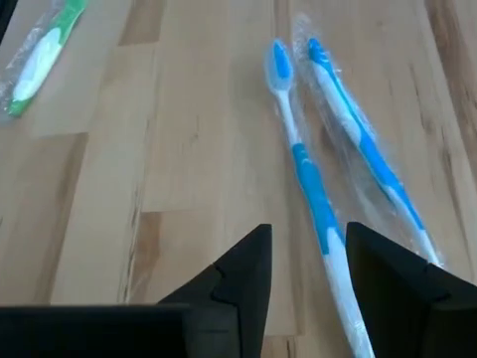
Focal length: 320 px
Q1. What depth does the camera see the blue-and-white toothbrush at [278, 68] at? Tell me briefly.
A1. 7.6 in or so.

Q2. If I'm the end effector, what's the offset to the green toothbrush at [49, 48] from my fingertips? Reply in plain English.
A2. To get to the green toothbrush at [49, 48]: 7.0 in left, 2.5 in up and 5.8 in forward.

Q3. How much left-right adjustment before the fingers are lined up with the blue-and-white toothbrush at [278, 68]? Answer in a sentence.
A3. That's 0.5 in left.

Q4. Up or down, going by the wrist camera, to point the end effector at the blue-and-white toothbrush at [278, 68]? Answer in a sentence.
A4. That's a move up.

